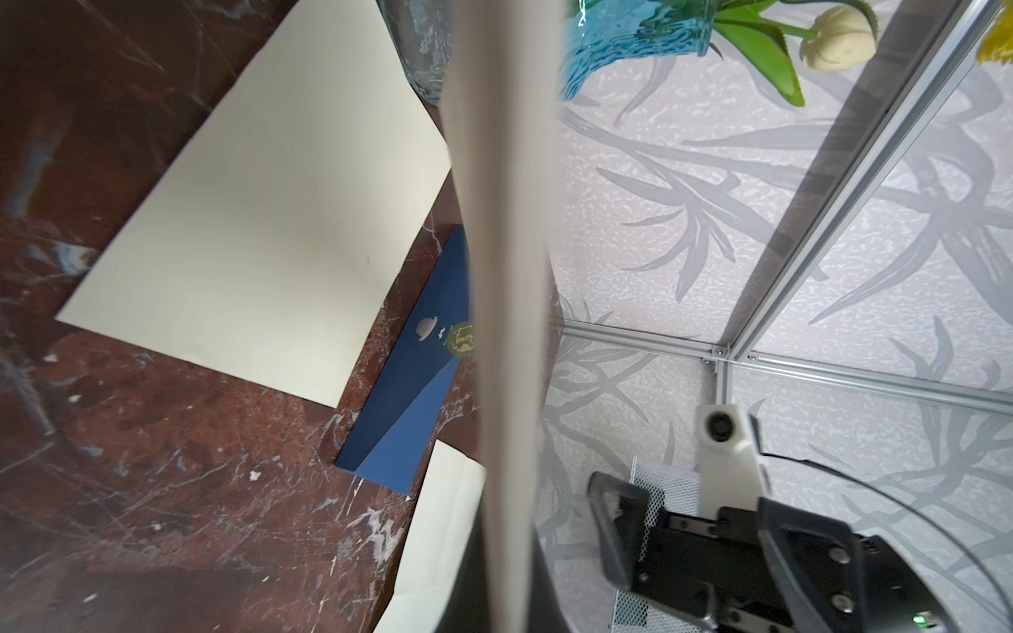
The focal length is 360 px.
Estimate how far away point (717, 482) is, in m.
0.27
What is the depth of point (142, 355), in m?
0.14
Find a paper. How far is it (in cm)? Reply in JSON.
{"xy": [244, 275], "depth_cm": 17.4}
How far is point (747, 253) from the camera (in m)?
0.57
